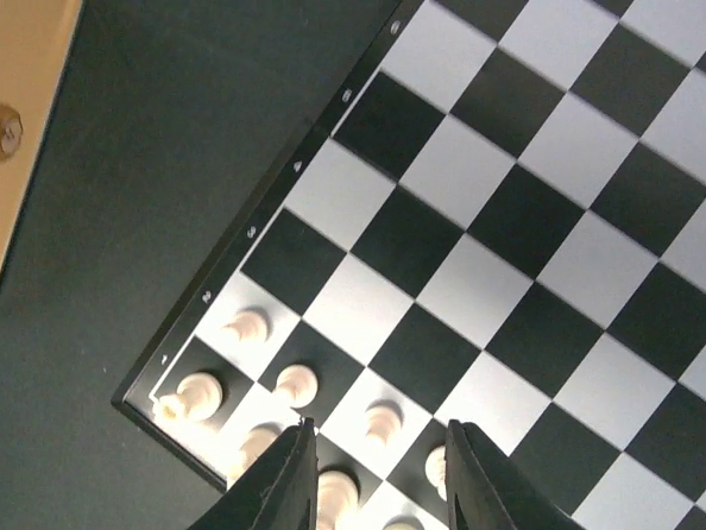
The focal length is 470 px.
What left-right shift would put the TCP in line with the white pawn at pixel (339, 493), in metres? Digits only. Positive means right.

-0.014

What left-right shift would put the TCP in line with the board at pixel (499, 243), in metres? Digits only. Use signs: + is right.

0.045

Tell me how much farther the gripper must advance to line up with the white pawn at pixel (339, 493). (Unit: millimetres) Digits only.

49

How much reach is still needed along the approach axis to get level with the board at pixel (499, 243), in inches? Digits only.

3.6

